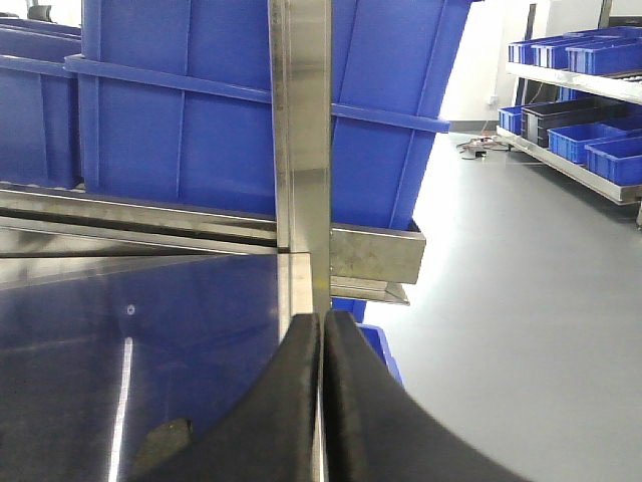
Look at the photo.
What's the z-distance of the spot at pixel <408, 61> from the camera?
61.9 centimetres.

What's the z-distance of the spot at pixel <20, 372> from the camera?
38.6 centimetres.

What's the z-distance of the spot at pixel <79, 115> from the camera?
62.0 centimetres.

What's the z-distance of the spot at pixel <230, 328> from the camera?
44.3 centimetres.

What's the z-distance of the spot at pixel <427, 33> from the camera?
61.0 centimetres.

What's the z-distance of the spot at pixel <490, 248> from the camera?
275.5 centimetres.

